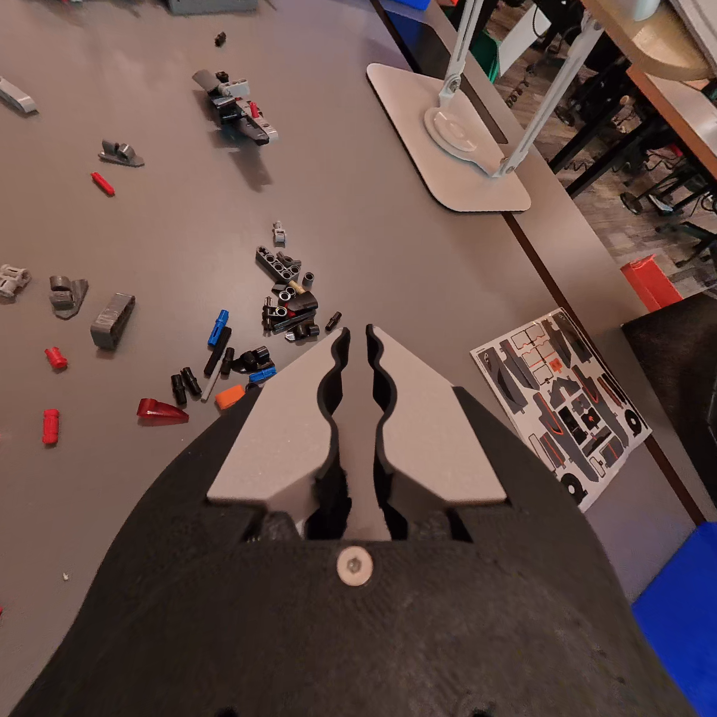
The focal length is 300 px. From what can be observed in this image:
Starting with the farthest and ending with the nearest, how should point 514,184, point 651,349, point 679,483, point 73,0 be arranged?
point 514,184
point 651,349
point 679,483
point 73,0

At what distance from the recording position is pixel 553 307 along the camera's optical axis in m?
0.323

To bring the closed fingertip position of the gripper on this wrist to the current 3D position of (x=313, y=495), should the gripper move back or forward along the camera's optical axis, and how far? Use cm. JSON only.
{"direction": "back", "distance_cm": 8.2}

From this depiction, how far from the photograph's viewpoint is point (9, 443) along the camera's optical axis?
13.3cm

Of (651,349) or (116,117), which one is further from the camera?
(651,349)

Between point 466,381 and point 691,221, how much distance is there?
441.0 cm

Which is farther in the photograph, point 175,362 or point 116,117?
point 116,117

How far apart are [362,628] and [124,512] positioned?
5.82 inches

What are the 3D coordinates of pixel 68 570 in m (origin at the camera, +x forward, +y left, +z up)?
(0.125, 0.121, -0.088)

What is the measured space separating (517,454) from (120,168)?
27.7 centimetres

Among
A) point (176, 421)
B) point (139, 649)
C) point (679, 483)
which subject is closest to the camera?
point (139, 649)

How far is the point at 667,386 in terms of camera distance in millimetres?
323

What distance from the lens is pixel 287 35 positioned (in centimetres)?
32.7

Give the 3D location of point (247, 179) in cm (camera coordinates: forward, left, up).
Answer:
(23.6, 8.7, 14.1)

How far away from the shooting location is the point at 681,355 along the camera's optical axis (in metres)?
0.311

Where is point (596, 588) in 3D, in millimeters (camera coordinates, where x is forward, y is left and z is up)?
(51, -40, -39)

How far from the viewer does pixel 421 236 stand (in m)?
0.287

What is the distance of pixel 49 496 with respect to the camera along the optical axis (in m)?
0.131

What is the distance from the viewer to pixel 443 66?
0.446 meters

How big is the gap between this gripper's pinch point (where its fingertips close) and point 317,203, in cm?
15.7

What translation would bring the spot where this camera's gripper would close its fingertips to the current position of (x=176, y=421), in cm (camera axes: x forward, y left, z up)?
(0.7, 9.7, -4.8)

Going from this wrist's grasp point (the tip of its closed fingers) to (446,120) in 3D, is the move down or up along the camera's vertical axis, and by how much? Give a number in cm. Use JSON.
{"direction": "up", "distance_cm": 26.9}

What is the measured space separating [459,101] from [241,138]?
330 millimetres

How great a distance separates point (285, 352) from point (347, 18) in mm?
481

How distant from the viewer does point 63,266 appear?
0.545 feet

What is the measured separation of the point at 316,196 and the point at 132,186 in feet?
0.423

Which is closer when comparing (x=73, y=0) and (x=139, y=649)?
(x=139, y=649)
